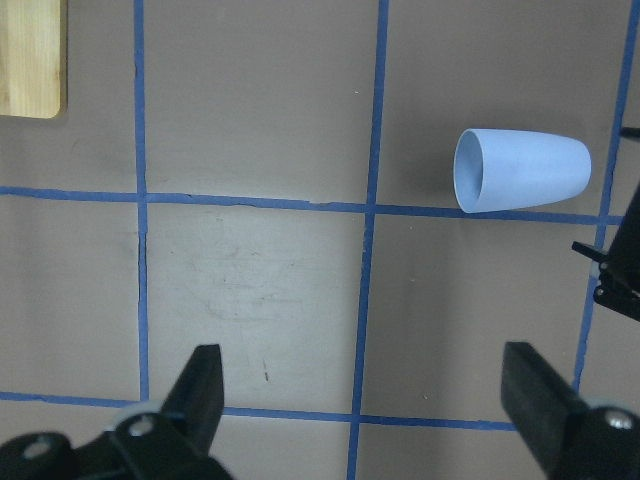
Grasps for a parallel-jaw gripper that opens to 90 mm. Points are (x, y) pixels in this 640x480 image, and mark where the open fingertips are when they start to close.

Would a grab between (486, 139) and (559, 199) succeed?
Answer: No

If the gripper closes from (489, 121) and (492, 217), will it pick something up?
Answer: Yes

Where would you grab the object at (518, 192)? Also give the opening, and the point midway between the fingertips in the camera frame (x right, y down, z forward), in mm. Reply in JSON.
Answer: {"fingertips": [[518, 217], [527, 120]], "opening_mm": 89, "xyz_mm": [180, -63, 431]}

